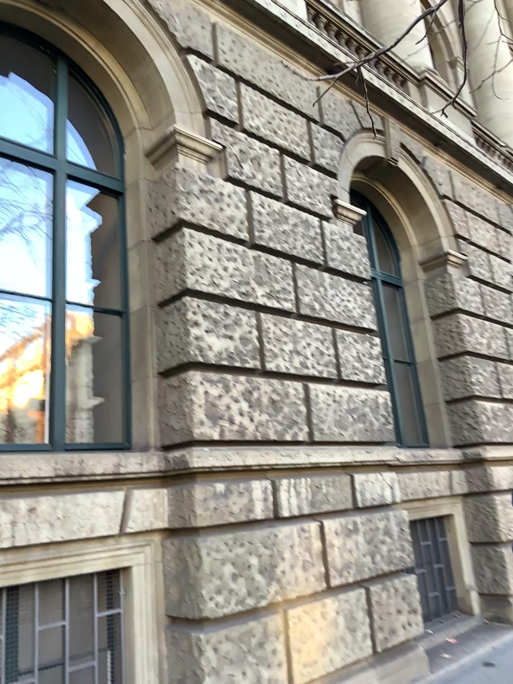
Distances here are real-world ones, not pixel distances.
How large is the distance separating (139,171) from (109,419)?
201cm

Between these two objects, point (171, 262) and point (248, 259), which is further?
point (248, 259)

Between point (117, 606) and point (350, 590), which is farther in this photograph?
point (350, 590)

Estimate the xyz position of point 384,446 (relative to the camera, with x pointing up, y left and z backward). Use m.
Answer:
(-0.97, -1.12, -4.93)

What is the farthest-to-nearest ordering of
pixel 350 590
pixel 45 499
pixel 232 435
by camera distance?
pixel 350 590
pixel 232 435
pixel 45 499

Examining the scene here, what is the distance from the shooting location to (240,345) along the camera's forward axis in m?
4.01

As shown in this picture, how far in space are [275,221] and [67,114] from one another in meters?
1.77

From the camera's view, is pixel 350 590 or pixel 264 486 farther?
pixel 350 590

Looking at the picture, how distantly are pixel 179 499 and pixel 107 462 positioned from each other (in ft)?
1.70

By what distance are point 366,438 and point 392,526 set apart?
754 mm

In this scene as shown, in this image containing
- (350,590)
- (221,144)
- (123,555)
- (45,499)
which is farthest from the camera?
(221,144)

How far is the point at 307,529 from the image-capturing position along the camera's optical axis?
3980 mm

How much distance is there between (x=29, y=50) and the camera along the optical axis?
418 centimetres

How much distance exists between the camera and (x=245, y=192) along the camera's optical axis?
14.7 feet

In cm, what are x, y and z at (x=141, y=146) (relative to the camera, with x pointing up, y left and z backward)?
(145, 88, -439)

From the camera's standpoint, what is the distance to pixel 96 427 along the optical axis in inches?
187

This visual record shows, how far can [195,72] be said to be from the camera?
445 cm

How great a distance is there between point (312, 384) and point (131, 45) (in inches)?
115

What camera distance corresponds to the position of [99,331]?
15.4ft

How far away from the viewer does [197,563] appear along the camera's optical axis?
3.40 meters

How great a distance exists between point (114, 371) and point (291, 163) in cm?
235

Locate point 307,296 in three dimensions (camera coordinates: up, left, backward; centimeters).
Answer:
(31, -43, -468)

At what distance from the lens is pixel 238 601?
11.4ft
